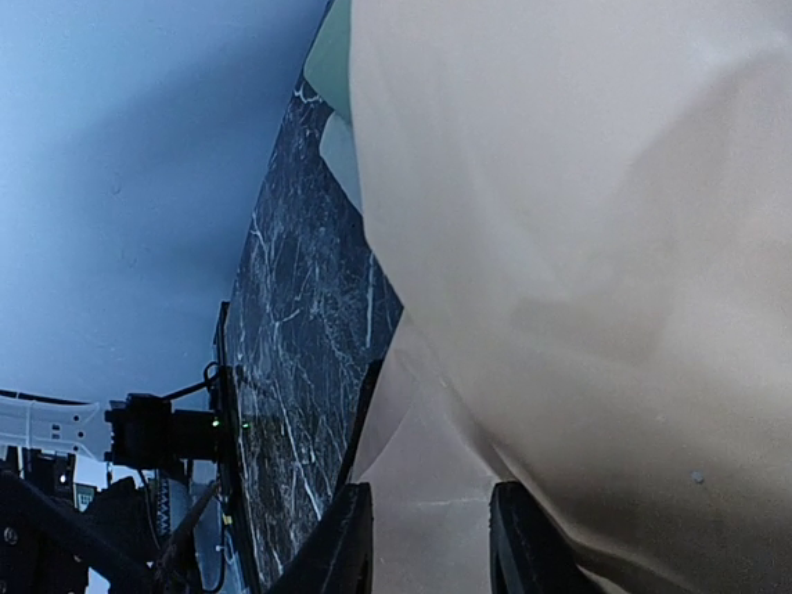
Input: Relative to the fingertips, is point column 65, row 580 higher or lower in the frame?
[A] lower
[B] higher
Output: [A] lower
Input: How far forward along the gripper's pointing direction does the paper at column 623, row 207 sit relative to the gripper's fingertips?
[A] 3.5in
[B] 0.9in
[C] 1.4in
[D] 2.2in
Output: [C] 1.4in
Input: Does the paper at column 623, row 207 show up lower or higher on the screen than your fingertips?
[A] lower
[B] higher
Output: [B] higher
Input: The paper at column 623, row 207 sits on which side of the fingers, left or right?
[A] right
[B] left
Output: [A] right
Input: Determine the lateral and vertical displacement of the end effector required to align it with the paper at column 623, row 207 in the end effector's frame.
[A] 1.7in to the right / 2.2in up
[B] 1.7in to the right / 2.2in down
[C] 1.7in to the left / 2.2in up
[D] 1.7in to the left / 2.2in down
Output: [A] 1.7in to the right / 2.2in up
